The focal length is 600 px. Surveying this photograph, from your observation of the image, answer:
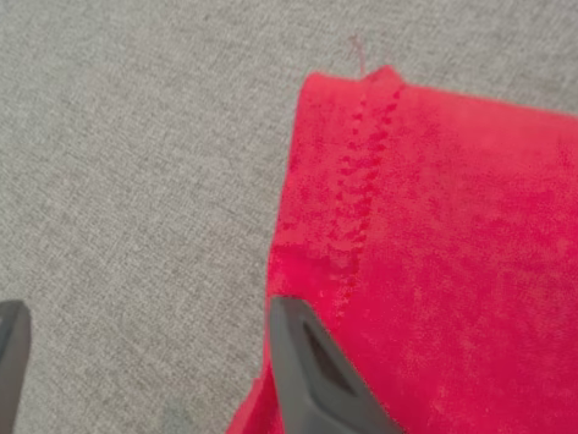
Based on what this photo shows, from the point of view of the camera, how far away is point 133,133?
20.0 cm

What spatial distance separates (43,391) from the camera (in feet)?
0.569

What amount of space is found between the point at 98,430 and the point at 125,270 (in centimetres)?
4.8

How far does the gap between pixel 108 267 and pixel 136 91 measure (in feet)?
0.213

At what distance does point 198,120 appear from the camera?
0.193 meters

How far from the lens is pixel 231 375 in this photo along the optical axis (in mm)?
154

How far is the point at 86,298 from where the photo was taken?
0.180 m

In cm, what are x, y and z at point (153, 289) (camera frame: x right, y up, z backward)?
(-3.9, -2.1, -17.3)

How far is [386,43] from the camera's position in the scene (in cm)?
18.2

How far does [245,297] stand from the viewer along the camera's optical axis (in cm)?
16.2

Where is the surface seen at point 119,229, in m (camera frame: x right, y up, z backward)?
(-0.053, -0.003, -0.186)

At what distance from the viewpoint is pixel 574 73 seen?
16.0 centimetres

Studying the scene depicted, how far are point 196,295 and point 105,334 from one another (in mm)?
32

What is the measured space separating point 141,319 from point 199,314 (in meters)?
0.019

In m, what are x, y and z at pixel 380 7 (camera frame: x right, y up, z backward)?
(0.024, 0.059, -0.188)

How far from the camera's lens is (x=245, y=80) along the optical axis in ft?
0.634

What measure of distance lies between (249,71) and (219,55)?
0.048ft

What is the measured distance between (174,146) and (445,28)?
0.264ft
